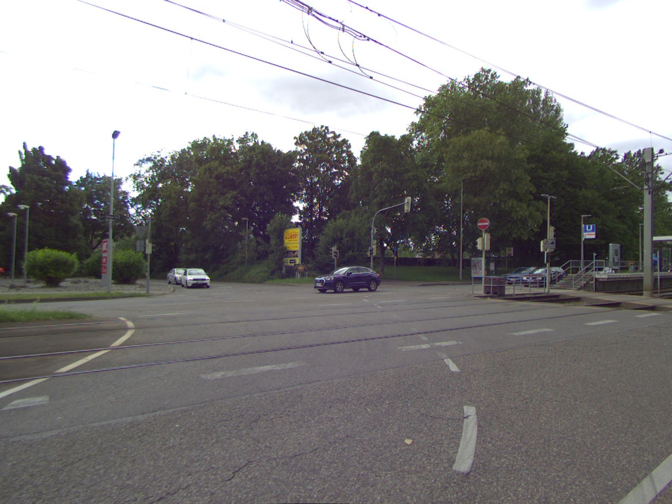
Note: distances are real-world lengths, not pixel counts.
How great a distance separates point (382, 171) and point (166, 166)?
101ft

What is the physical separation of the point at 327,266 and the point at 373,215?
696cm

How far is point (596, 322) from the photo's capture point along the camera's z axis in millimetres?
10056

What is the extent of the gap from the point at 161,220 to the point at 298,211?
18.6 m

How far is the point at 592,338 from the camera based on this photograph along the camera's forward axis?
798cm

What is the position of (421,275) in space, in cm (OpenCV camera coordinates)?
(825, 217, 4052)

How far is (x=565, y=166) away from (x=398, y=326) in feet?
168

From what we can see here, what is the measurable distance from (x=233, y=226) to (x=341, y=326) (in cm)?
3950

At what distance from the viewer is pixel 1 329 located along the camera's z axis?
724cm

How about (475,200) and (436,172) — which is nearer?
(475,200)

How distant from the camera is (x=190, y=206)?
4639 cm

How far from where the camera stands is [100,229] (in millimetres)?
66672

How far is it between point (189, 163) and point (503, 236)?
43.6 m

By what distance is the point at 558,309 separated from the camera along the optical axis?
12.4m

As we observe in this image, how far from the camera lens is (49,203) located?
1775 inches

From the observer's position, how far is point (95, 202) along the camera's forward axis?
6298cm

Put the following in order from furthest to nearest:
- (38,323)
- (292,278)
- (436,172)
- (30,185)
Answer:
1. (436,172)
2. (30,185)
3. (292,278)
4. (38,323)

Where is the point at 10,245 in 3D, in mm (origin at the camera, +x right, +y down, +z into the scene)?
(-32406, -593, 39449)

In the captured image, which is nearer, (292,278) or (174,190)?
(292,278)

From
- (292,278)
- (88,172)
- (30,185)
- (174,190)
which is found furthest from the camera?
(88,172)

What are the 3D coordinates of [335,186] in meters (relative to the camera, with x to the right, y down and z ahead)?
(-0.15, -8.01, 52.43)

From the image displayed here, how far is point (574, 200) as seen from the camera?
159 feet

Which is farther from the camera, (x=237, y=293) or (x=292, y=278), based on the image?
(x=292, y=278)
